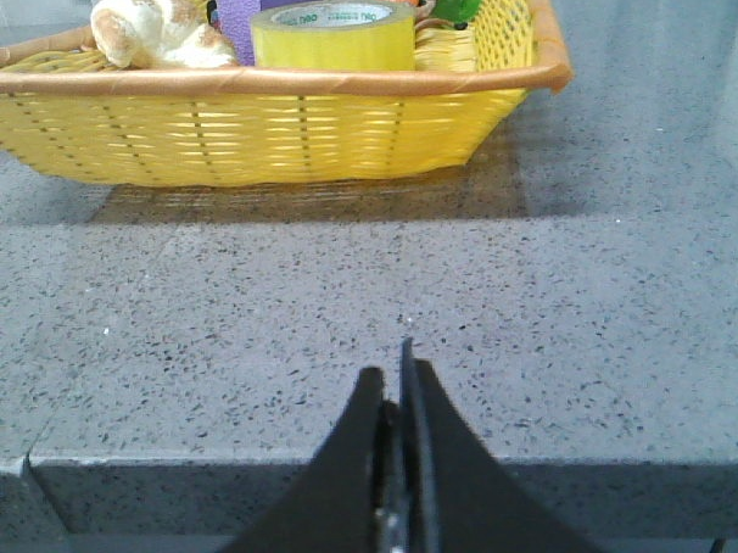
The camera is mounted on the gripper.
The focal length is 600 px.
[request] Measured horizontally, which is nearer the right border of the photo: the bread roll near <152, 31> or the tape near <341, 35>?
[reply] the tape
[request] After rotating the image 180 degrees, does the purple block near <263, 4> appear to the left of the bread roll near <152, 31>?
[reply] yes
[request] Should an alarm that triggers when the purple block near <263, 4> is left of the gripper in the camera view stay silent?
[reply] no
